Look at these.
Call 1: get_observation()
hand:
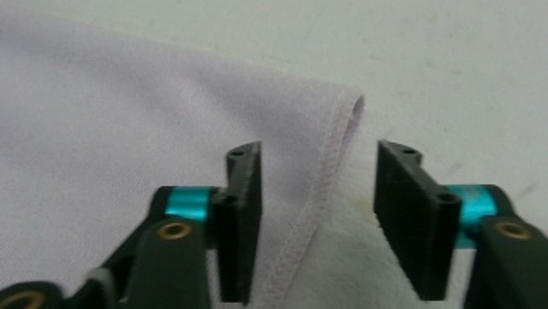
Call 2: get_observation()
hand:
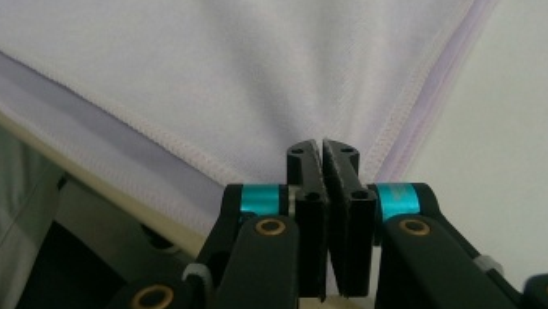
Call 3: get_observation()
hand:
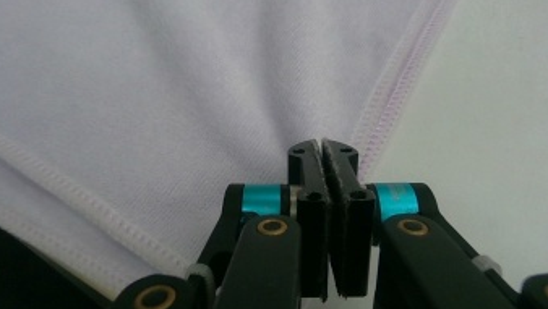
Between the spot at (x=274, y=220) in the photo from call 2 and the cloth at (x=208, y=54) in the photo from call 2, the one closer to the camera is the spot at (x=274, y=220) in the photo from call 2.
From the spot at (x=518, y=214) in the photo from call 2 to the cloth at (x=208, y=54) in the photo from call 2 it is 148 mm.
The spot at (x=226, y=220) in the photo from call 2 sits 79 mm from the camera.
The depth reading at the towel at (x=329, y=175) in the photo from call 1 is 117 mm.
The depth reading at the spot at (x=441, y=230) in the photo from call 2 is 67 mm.
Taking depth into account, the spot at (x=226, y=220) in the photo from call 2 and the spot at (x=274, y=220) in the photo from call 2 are 12 mm apart.
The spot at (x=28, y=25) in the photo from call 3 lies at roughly 156 mm from the camera.
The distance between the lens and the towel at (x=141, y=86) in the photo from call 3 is 131 mm.
